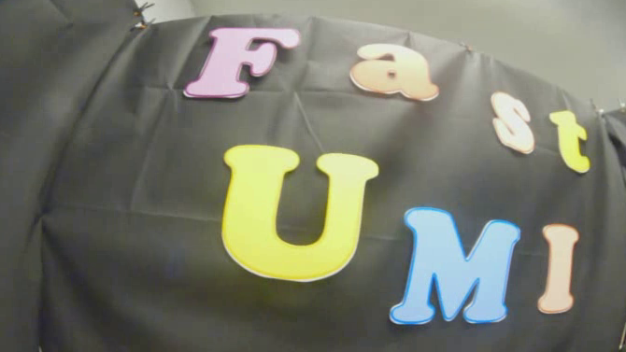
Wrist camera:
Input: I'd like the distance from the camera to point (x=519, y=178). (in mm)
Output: 756 millimetres.
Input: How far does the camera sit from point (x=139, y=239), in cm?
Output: 61.0 centimetres.
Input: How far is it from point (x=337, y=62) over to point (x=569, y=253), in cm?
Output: 99.0 centimetres.
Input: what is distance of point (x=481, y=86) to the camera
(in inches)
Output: 34.2 inches.
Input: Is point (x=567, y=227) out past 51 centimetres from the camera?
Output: Yep.
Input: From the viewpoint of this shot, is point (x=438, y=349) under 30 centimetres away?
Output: Nope.
